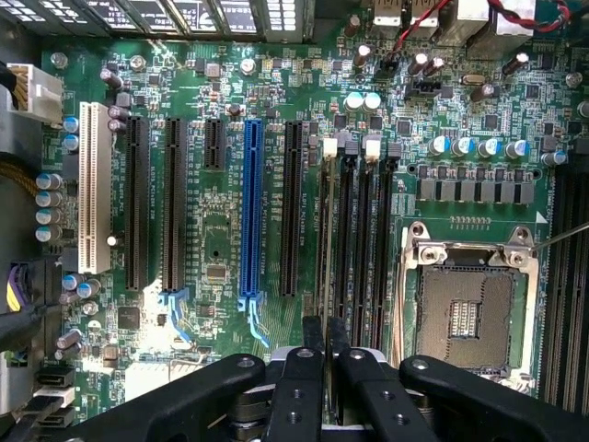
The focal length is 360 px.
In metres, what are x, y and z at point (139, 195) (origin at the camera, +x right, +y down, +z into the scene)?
(-0.079, -0.015, 0.186)

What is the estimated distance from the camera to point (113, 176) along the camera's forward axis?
191mm

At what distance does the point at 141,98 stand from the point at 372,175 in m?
0.127

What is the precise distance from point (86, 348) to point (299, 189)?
0.476 ft

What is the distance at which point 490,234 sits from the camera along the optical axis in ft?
0.631

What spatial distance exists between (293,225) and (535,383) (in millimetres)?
160

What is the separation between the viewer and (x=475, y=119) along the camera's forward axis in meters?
0.189

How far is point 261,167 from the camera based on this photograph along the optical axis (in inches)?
7.38

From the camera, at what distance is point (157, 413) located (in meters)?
0.077

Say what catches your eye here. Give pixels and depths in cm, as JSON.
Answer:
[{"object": "ram", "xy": [325, 242], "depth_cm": 19.1}, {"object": "motherboard", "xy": [222, 250], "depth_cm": 19.5}, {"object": "silver processor socket", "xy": [465, 308], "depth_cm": 19.4}]

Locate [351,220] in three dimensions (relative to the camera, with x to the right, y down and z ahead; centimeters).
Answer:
(3.0, -0.3, 19.0)

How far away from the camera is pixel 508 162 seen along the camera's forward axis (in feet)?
0.624

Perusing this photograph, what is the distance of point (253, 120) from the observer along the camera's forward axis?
0.595ft

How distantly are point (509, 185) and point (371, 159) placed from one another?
7.4 centimetres

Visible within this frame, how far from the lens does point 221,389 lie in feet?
0.296
